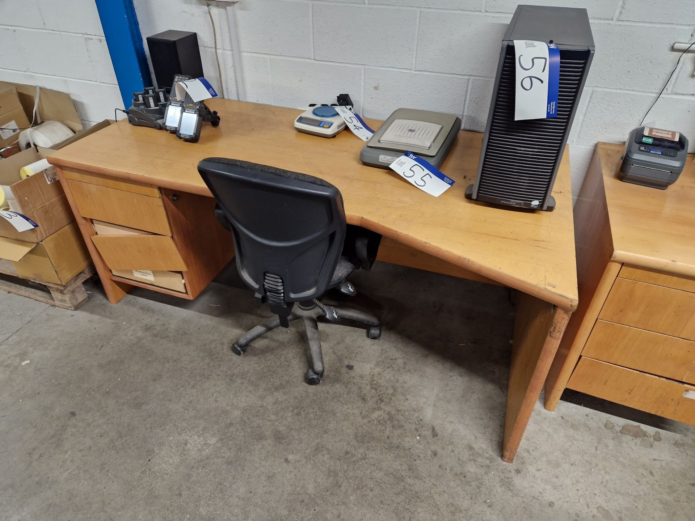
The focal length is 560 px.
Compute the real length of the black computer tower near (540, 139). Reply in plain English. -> In real life, the black computer tower near (540, 139) is about 0.51 metres long.
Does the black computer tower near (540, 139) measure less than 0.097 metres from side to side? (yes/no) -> no
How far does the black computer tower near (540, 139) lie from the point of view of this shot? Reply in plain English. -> Measured from the camera, the black computer tower near (540, 139) is 1.38 metres away.
